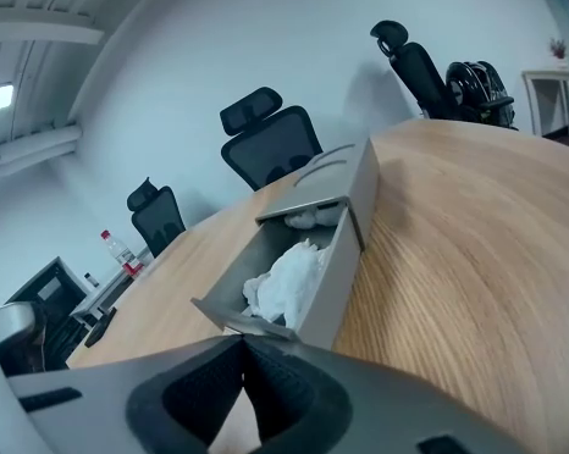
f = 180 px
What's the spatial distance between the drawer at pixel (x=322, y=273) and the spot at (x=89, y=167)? The estimated distance from the spot at (x=89, y=167) to the drawer at pixel (x=322, y=273) is 2823 mm.
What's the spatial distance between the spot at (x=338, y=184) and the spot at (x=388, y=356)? The estimated distance from the spot at (x=388, y=356) to the spot at (x=338, y=184) is 156 mm.
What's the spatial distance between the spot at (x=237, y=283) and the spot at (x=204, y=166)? The estimated distance from the spot at (x=204, y=166) to the spot at (x=237, y=283) is 1588 mm.
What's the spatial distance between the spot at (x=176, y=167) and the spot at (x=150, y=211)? The estimated distance from the spot at (x=150, y=211) to the spot at (x=176, y=167) is 517 mm.
